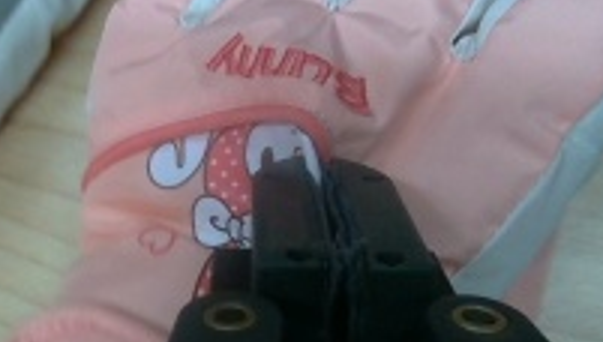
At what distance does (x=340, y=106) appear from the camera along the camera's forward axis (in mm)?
110

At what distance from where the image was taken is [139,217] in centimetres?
11.3

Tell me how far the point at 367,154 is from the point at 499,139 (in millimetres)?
21

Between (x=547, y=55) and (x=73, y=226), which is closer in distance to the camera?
(x=547, y=55)

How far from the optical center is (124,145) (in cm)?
11.6

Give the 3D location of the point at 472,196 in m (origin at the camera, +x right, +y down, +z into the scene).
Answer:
(0.027, 0.004, 0.108)

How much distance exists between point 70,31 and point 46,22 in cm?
2.0

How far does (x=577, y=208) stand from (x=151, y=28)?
10.1cm

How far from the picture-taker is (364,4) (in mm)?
122

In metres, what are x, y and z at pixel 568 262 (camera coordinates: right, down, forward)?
(0.057, 0.020, 0.145)

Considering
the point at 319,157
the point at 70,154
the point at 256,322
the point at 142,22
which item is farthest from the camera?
the point at 70,154

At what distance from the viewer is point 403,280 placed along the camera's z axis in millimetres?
77

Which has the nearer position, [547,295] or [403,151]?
[403,151]

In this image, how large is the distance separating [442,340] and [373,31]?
2.52 inches

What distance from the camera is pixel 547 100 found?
109 millimetres

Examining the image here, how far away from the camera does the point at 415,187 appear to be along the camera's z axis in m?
0.111

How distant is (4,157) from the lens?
0.508 feet

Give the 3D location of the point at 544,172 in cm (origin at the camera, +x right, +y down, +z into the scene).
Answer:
(3.9, 0.0, 10.8)

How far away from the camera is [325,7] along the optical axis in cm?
12.3

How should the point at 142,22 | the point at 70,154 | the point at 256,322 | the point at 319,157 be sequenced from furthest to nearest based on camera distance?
the point at 70,154
the point at 142,22
the point at 319,157
the point at 256,322

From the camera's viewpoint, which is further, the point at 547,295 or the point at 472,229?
the point at 547,295

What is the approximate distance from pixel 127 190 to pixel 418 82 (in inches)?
2.12
